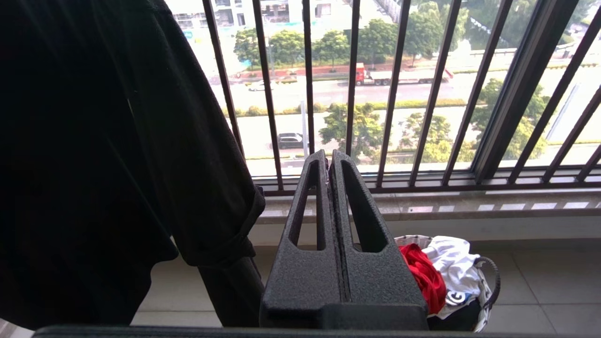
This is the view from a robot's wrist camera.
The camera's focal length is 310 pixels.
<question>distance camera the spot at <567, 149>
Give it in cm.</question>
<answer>103 cm</answer>
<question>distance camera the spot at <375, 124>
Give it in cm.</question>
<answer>101 cm</answer>
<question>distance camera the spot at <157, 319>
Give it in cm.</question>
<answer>118 cm</answer>
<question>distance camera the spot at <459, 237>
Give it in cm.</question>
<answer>123 cm</answer>
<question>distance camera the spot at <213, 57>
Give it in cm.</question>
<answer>85 cm</answer>
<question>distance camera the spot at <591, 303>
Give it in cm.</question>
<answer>111 cm</answer>
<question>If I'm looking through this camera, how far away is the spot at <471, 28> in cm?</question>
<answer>80 cm</answer>
